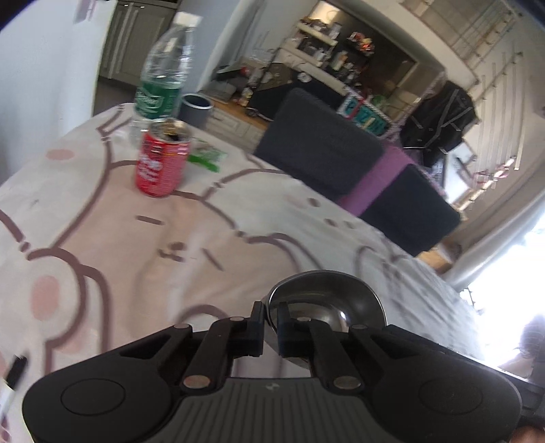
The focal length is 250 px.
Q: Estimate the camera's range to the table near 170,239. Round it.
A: 30 cm
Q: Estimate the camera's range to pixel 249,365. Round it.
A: 26 cm
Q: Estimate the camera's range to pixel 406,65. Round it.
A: 155 cm
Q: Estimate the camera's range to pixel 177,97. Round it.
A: 32 cm
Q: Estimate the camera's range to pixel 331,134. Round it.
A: 76 cm
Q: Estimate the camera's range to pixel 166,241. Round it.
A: 29 cm
